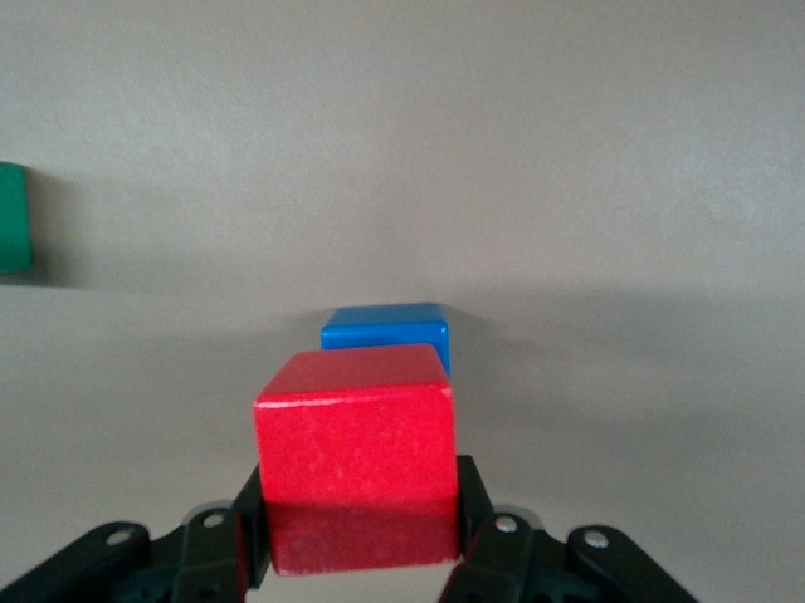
Suppose a sound pulse were emitted from the camera. Which would it hit later, the green cube at [15, 233] or the red block at [356, 430]?
Answer: the green cube
If a caption for this image read 'the green cube at [15, 233] is on the left, the blue block at [398, 323] is on the right', would the caption contain an error?
Answer: no
Panning a tight window horizontally from the blue block at [398, 323] toward the green cube at [15, 233]: is that a pan to the left or right?
Answer: left
Pulled directly away from the camera, would the blue block at [398, 323] lead the way ahead of the red block at [356, 430]?
Answer: yes
